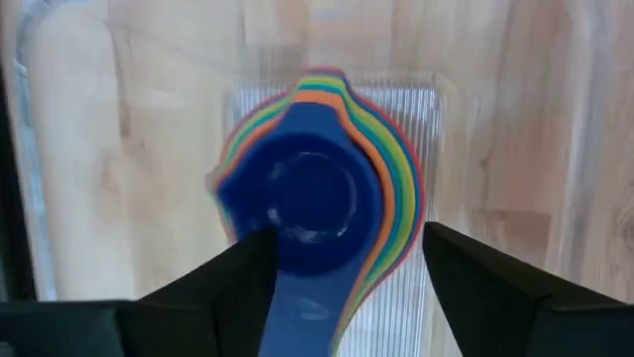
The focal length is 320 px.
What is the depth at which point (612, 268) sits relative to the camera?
157 mm

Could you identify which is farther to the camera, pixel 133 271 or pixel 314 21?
pixel 133 271

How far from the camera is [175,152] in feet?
0.668

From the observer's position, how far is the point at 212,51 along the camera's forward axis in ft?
0.610

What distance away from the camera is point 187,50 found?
0.622 feet

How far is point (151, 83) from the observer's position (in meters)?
0.199

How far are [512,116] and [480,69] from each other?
0.028 meters

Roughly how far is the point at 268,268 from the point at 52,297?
0.876 ft

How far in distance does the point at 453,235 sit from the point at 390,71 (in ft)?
0.335

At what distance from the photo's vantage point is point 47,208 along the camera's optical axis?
23.9cm

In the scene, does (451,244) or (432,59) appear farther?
(432,59)

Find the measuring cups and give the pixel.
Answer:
(312, 188)

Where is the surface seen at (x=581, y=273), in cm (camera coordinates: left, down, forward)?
(-13.3, 4.6, 16.1)

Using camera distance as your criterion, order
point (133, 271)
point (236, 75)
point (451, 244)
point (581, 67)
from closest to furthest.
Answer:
1. point (451, 244)
2. point (581, 67)
3. point (236, 75)
4. point (133, 271)

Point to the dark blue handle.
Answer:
(297,307)

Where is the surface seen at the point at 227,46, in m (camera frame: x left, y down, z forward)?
(0.053, -0.078, 0.183)

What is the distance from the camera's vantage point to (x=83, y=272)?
9.50 inches

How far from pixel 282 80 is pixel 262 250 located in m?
0.121

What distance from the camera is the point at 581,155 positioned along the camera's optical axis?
15.2 cm
